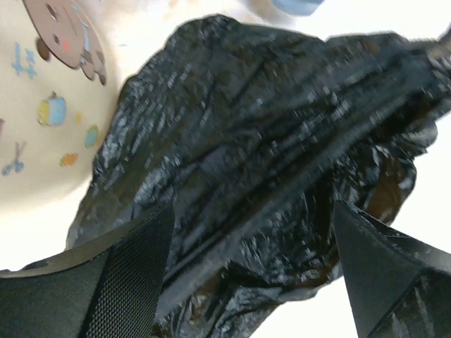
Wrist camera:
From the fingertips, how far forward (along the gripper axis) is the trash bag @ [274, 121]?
Roughly 2.7 centimeters ahead of the tips.

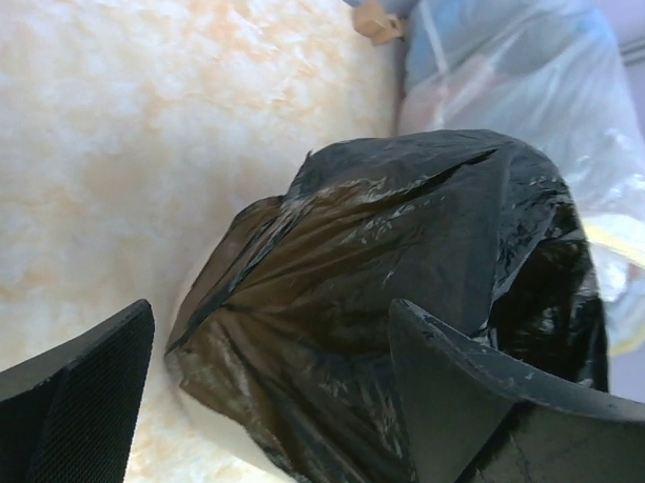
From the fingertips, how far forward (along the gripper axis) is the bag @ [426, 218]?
Roughly 5.4 centimeters ahead of the tips.

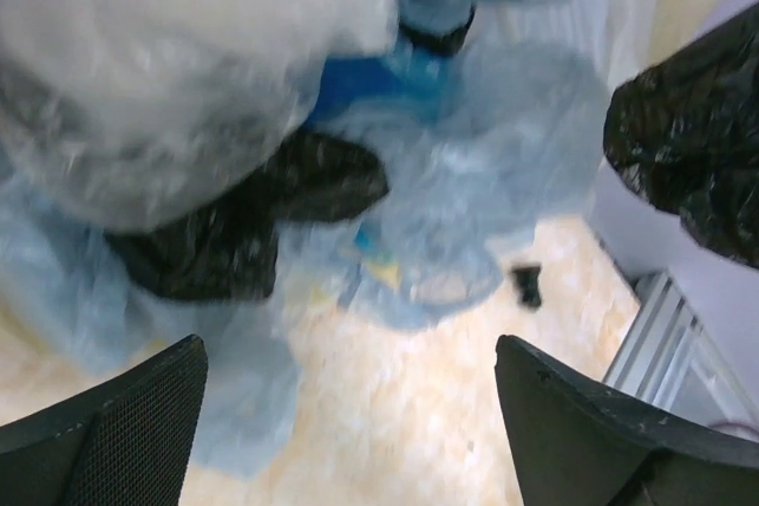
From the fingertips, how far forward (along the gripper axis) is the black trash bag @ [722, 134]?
Roughly 5.0 centimeters ahead of the tips.

